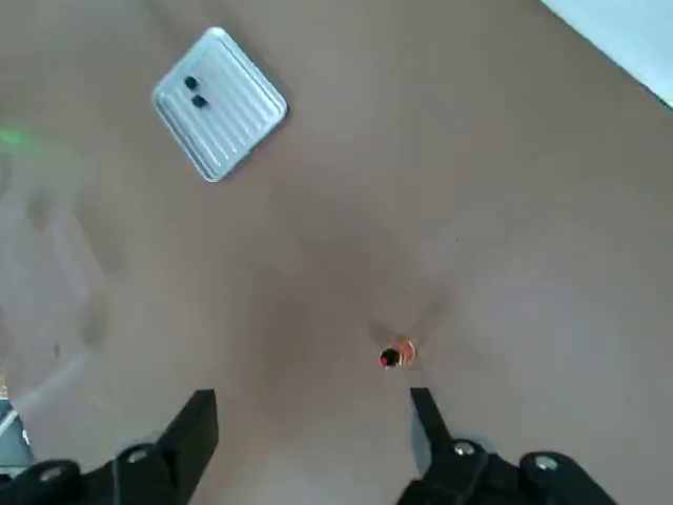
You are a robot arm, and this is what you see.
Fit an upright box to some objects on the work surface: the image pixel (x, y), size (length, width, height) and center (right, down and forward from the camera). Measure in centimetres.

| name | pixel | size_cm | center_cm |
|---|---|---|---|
| small orange cylinder | [402, 351] | [3.2, 3.1, 8.9] | [8.3, 13.5, 54.2] |

